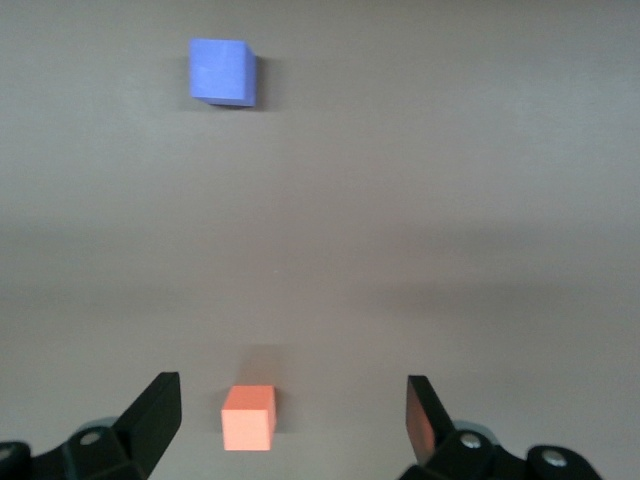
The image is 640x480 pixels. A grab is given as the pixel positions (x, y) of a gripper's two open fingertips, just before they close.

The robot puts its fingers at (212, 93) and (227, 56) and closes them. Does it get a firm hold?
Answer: No

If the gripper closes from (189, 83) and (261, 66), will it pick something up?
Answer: Yes

